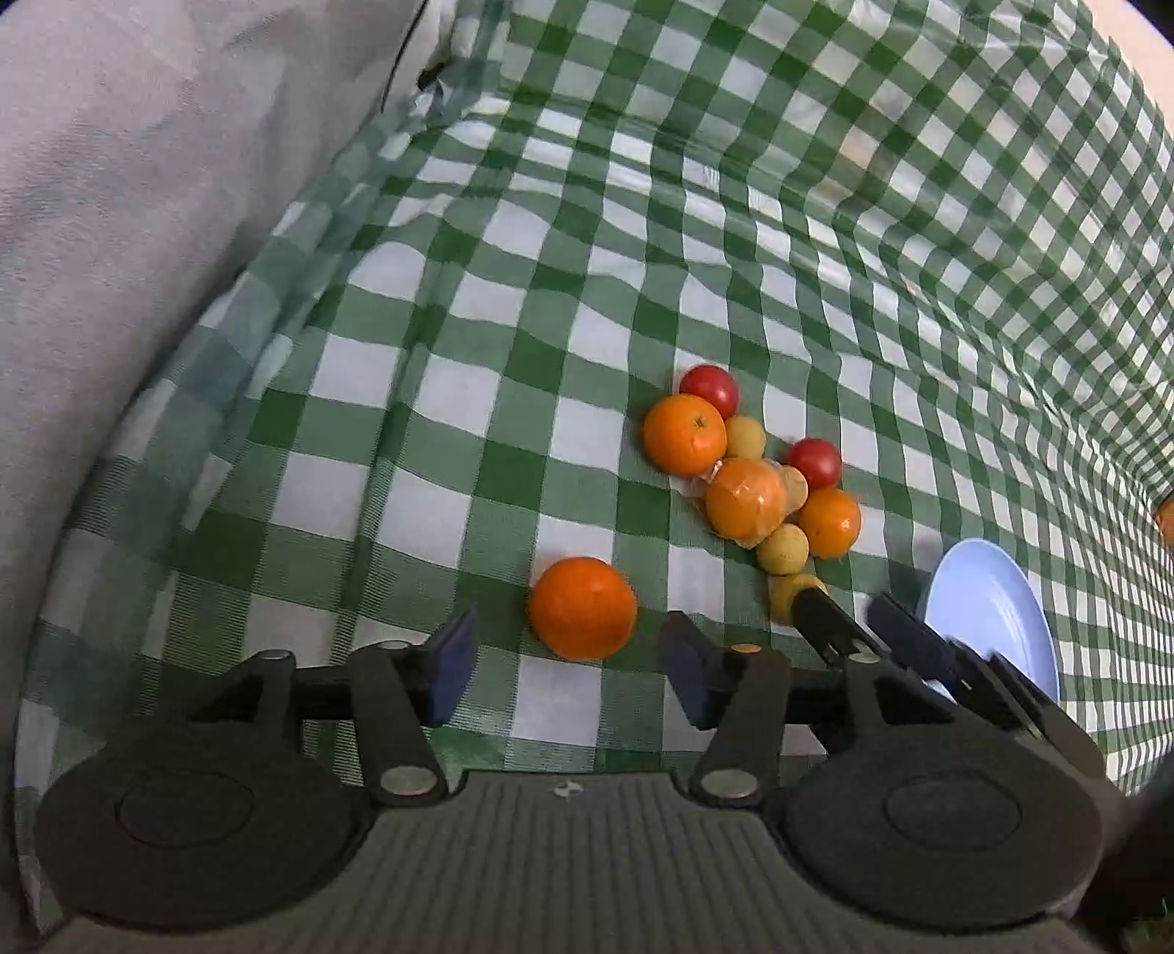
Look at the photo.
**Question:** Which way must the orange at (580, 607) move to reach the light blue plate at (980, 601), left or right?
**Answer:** right

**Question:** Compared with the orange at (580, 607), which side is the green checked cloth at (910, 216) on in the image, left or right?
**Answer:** right

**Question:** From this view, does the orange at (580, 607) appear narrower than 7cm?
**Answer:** Yes.

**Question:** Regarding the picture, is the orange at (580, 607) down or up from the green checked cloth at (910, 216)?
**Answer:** down

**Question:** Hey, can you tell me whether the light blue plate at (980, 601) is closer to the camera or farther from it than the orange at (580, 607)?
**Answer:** farther

